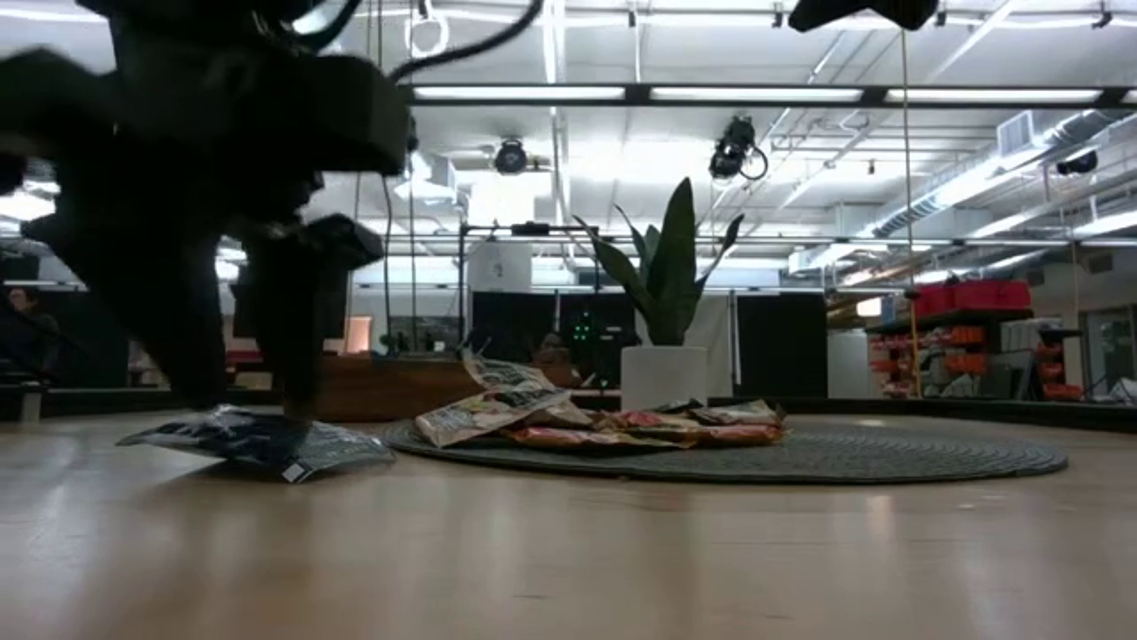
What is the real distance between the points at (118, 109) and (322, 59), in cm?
7.3
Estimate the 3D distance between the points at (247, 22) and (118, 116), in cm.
11.9
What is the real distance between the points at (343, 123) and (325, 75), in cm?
2.0
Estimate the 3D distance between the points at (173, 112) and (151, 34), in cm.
7.0
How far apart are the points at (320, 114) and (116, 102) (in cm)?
6.3
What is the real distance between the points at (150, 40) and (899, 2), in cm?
39.5
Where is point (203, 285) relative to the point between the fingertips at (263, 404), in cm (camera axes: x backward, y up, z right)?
2.9, 4.5, -0.6
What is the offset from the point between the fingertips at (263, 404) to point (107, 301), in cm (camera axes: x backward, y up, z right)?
3.2, 4.0, -3.6
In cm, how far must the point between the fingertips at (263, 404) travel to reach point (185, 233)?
7.2
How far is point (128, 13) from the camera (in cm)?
22.8
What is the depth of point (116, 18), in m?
0.23
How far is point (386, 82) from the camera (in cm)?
23.2
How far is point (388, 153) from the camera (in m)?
0.24
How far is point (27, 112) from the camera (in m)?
0.15
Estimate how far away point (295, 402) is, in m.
0.25
